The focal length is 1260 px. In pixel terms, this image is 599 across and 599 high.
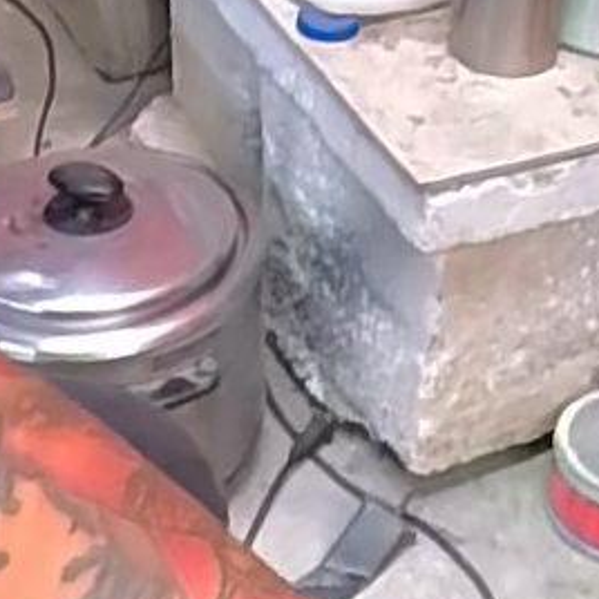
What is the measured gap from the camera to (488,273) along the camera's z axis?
857mm

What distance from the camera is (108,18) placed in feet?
4.838

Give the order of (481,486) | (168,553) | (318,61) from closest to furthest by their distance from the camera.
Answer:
(168,553) → (318,61) → (481,486)

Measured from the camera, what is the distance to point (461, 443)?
38.04 inches

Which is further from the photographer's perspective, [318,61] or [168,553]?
[318,61]

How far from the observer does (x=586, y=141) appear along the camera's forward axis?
2.627 feet

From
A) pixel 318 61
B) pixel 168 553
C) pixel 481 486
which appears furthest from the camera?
pixel 481 486

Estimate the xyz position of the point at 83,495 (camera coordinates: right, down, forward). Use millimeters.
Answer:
(-51, 45, 305)

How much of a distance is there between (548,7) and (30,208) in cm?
39.8

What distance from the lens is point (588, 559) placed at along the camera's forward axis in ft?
3.141

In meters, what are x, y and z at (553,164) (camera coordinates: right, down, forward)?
(0.160, -0.085, 0.790)

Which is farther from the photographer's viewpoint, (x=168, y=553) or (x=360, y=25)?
(x=360, y=25)

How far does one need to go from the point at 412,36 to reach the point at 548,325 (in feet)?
0.753

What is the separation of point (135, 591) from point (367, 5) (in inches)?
26.33

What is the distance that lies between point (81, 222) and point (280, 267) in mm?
234

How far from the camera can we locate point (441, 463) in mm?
972

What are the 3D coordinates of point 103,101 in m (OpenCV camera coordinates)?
(-0.239, -0.241, 1.519)

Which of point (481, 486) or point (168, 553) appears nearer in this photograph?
point (168, 553)

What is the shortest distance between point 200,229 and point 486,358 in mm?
225

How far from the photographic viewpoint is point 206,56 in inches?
47.66

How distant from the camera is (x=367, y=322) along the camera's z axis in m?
0.951

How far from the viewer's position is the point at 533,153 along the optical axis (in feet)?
2.614

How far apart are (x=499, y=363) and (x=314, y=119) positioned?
21.9cm
